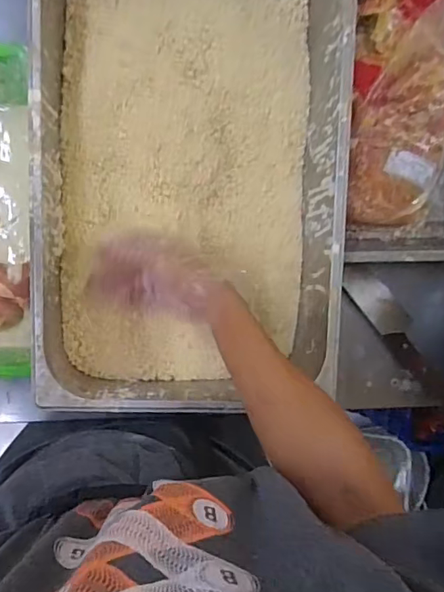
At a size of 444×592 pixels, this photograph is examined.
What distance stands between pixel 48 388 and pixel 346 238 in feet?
1.495

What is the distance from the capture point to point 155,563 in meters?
0.290

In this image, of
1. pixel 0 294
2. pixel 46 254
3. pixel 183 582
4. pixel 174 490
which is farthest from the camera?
pixel 0 294

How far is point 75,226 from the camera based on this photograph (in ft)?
1.979

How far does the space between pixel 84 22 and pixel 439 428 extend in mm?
672

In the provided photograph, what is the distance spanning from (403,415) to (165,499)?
1.533 ft

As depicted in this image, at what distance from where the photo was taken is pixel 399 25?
0.670 m

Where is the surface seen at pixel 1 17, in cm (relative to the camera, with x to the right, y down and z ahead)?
(-29.2, -36.1, 67.2)

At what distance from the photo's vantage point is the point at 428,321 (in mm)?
718

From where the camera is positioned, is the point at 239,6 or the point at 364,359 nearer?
the point at 239,6

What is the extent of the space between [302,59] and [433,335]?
0.384 metres

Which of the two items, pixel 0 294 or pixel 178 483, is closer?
pixel 178 483

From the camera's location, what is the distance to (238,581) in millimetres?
288

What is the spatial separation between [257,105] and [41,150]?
0.275 metres

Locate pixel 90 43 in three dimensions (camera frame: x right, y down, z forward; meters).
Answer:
(-0.161, -0.295, 0.621)

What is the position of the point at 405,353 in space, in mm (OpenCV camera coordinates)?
(243, 82, 731)

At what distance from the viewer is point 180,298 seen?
61.7 cm

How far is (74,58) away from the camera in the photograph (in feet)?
2.015

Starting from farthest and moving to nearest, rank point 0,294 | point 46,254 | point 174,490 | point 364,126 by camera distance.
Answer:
point 364,126
point 0,294
point 46,254
point 174,490

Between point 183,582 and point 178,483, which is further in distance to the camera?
point 178,483

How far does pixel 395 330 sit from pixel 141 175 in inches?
15.80

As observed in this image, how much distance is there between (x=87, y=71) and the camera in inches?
24.35

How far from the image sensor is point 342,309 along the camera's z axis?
752 mm
